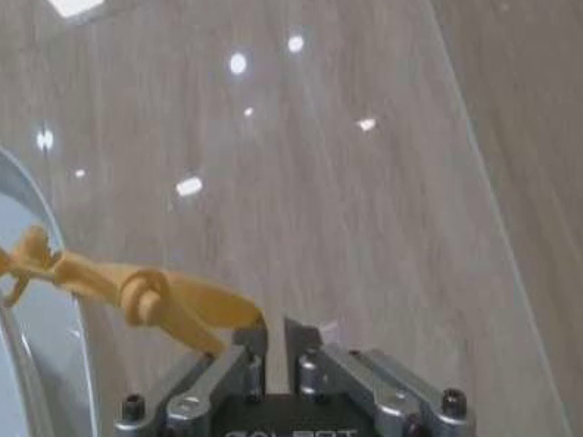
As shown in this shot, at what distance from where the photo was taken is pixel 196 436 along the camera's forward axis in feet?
0.415

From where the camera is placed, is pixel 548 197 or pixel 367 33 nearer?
pixel 548 197

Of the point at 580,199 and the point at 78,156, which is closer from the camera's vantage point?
the point at 580,199

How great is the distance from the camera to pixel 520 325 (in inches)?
18.09

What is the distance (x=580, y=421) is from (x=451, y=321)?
0.119 m

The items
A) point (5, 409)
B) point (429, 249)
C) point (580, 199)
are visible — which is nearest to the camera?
point (5, 409)

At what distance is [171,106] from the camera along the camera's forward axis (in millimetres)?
540

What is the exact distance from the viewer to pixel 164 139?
20.97 inches

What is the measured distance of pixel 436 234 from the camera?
48.7cm

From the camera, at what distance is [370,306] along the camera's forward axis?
0.480 meters

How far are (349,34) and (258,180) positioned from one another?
0.166 m

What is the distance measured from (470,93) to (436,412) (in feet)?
1.378

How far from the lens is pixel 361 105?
52.5 cm

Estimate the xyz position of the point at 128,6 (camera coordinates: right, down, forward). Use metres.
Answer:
(-0.205, -0.200, 0.571)

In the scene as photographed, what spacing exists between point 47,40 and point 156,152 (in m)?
0.194

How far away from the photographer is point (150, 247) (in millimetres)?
507

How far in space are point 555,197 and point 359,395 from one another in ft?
1.042

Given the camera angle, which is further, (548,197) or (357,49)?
(357,49)

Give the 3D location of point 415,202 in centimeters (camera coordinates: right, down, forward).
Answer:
(12.6, -1.4, 49.6)

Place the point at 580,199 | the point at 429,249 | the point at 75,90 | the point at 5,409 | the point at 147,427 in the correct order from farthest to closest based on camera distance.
the point at 75,90, the point at 429,249, the point at 580,199, the point at 5,409, the point at 147,427

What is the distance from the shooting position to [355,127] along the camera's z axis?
0.520 meters

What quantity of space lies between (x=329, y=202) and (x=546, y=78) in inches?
8.51

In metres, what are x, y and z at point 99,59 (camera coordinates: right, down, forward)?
(-0.237, -0.147, 0.558)
